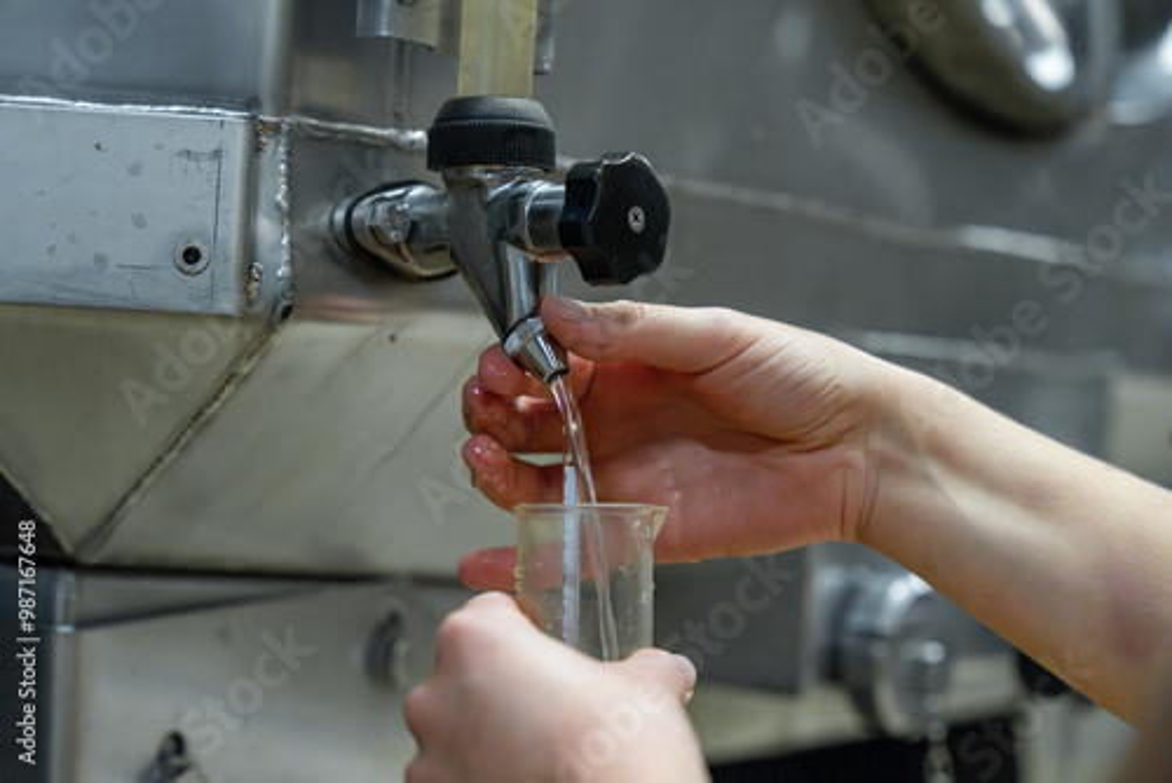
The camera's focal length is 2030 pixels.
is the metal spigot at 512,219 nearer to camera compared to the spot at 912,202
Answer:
yes
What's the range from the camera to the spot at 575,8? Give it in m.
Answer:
0.805
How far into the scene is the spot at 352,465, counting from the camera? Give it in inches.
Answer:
30.7
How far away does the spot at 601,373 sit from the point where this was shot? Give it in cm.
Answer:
81.2
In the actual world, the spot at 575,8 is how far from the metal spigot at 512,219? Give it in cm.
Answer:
15.6
